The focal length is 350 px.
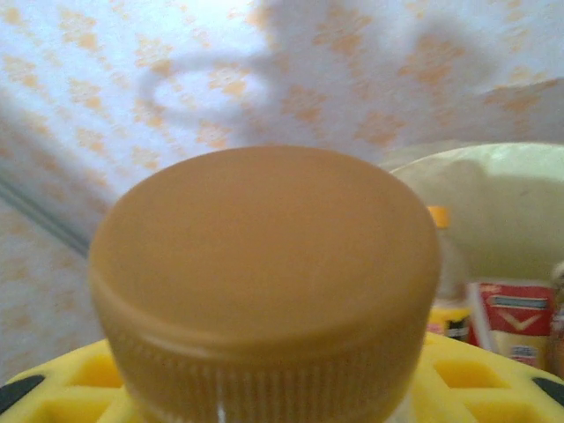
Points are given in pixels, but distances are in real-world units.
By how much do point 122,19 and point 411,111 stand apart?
343 millimetres

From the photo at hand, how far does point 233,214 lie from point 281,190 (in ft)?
0.036

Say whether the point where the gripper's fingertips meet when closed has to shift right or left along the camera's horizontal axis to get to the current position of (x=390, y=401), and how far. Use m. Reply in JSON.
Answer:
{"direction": "right", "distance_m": 0.016}

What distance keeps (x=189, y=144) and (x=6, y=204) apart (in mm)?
468

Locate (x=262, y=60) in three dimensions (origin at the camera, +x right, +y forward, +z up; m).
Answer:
(-0.026, 0.383, 0.165)

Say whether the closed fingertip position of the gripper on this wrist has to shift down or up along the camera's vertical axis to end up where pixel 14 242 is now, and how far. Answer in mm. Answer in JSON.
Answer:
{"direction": "down", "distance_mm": 34}

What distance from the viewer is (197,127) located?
47.6 centimetres

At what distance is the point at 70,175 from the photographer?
63.3 centimetres

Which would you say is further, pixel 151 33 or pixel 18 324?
pixel 18 324

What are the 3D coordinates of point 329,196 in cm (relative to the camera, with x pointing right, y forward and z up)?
(0.8, 6.4, 0.2)

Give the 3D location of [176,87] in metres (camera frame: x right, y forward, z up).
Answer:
(-0.138, 0.436, 0.154)

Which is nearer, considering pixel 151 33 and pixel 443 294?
pixel 443 294

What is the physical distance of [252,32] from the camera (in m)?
0.362

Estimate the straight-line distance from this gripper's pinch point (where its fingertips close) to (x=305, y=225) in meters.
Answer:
0.048

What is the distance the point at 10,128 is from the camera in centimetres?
57.4

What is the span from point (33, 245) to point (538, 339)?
0.859 m

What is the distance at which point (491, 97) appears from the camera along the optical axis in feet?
1.156

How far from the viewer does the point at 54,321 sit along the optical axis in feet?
2.407

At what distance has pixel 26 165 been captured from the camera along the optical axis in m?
0.642

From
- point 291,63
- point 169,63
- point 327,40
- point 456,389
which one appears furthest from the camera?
point 169,63

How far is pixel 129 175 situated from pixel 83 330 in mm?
433

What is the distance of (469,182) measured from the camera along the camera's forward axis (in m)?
0.320

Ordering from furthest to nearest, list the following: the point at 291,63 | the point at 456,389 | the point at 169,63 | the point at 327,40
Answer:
the point at 169,63
the point at 291,63
the point at 327,40
the point at 456,389

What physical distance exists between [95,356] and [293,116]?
0.389 m

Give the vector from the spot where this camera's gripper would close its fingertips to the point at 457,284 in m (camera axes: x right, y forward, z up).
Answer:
(0.138, 0.181, -0.025)

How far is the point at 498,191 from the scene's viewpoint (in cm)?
31.6

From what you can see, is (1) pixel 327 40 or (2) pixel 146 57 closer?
(1) pixel 327 40
